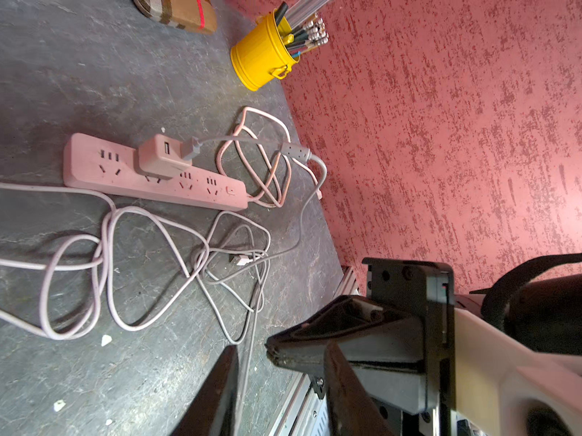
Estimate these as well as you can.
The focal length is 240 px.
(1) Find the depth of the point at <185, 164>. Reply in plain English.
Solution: Its depth is about 9.9 inches.
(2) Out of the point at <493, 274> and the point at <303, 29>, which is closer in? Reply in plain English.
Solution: the point at <303, 29>
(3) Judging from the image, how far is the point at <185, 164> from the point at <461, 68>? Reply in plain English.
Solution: Approximately 26.7 inches.
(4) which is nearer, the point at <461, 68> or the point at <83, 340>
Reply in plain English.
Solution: The point at <83, 340> is in front.
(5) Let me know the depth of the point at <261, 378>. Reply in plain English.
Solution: Approximately 14.7 inches.
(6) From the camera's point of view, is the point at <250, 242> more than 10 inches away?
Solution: Yes.
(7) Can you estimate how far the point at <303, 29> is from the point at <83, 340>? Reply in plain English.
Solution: That's roughly 20.4 inches.
